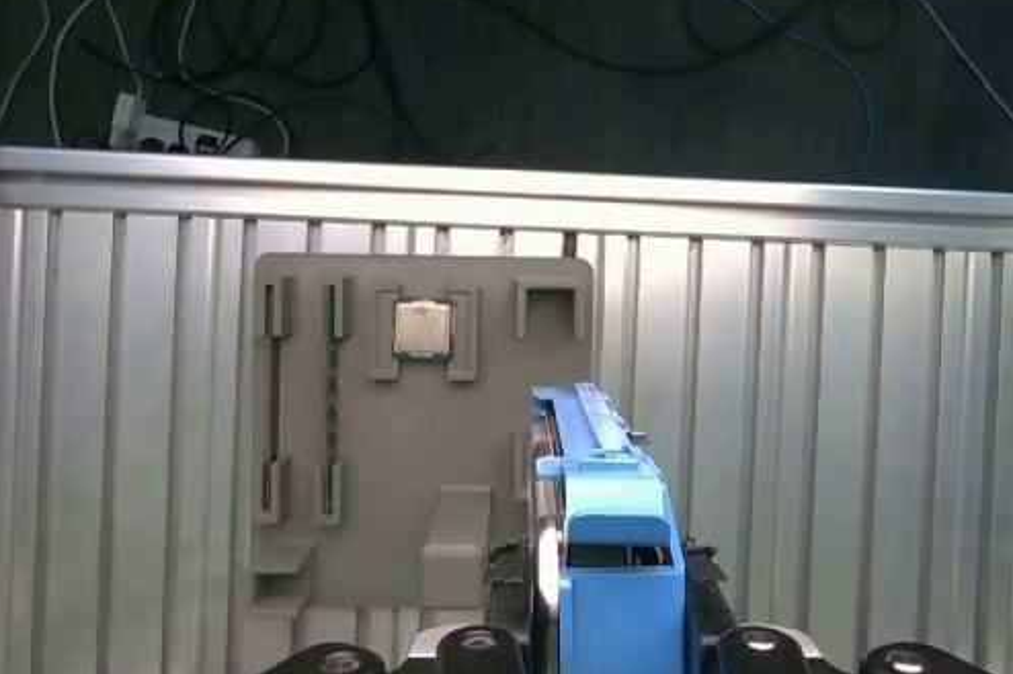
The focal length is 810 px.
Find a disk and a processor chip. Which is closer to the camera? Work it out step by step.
Disk: at (610, 586), depth ≈ 13.3 cm
Processor chip: at (421, 326), depth ≈ 48.4 cm
Compare the depths: 13.3 < 48.4
Answer: disk
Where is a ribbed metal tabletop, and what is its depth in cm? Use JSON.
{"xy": [882, 394], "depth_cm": 51.5}
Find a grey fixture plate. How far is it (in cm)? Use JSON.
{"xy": [359, 472], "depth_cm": 49.5}
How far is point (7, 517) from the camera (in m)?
0.495
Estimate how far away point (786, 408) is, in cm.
51.3
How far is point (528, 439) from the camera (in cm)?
49.6
